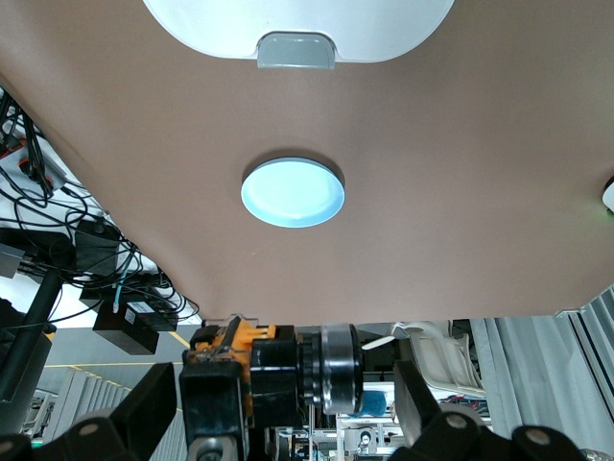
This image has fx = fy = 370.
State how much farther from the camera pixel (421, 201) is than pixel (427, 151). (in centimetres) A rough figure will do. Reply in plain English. My estimate is 10 cm.
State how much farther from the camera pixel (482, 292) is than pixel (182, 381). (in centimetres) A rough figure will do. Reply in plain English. My estimate is 84 cm.
